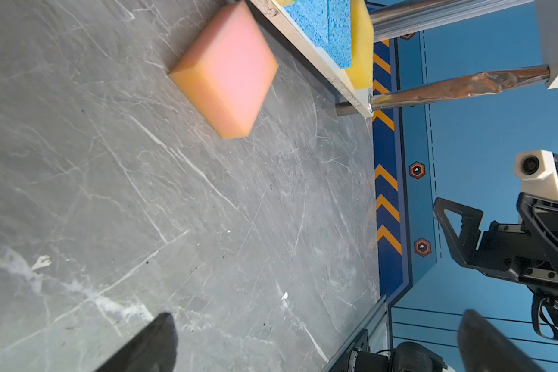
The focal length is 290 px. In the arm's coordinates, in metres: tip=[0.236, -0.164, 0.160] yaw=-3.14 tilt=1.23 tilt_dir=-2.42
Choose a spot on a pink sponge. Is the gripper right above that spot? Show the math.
Pink sponge: at (224, 73)
Going straight down, the gripper lands at: (59, 291)
Offset right in the picture ≈ 0.073 m
Offset up in the picture ≈ 0.146 m
Picture right, in the arm's axes = (cos(yaw), sin(yaw)) = (cos(-3.14), sin(-3.14)) = (-1.000, -0.002)
Picture up, in the arm's axes = (-sin(yaw), cos(yaw)) = (0.002, -1.000)
Move = offset right × picture right + offset up × picture up = 0.073 × (-1.000, -0.002) + 0.146 × (0.002, -1.000) = (-0.073, -0.146) m
Goal = tip + move = (0.236, -0.164) + (-0.073, -0.146) = (0.163, -0.310) m
Length of the move = √((-0.073)² + (-0.146)²) = 0.163 m
Lined up (within 0.02 m)? 0.163 ≥ 0.02, so no
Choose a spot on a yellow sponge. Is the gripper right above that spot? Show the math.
Yellow sponge: at (359, 73)
Going straight down, the gripper lands at: (59, 291)
Offset right in the picture ≈ 0.278 m
Offset up in the picture ≈ 0.233 m
Picture right, in the arm's axes = (cos(yaw), sin(yaw)) = (cos(-3.14), sin(-3.14)) = (-1.000, -0.002)
Picture up, in the arm's axes = (-sin(yaw), cos(yaw)) = (0.002, -1.000)
Move = offset right × picture right + offset up × picture up = 0.278 × (-1.000, -0.002) + 0.233 × (0.002, -1.000) = (-0.278, -0.234) m
Goal = tip + move = (0.236, -0.164) + (-0.278, -0.234) = (-0.042, -0.398) m
Length of the move = √((-0.278)² + (-0.234)²) = 0.363 m
Lined up (within 0.02 m)? 0.363 ≥ 0.02, so no
